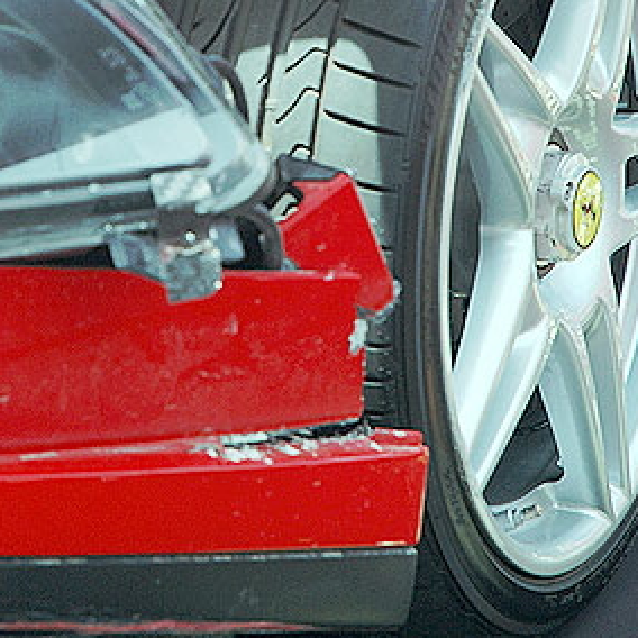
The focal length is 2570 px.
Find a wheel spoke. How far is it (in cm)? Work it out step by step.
Pixel: (499, 349)
Edges: (481, 486), (515, 232)
Span in the image = sqrt((515 - 481)^2 + (486 - 232)^2) = 256 px
Actual span ≈ 19.8 cm
Depth = focal length * actual span / span in the image = 2570 * 19.8 / 256 = 198.8 cm
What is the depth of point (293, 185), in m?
1.659
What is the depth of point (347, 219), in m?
1.673
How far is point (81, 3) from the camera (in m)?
1.576
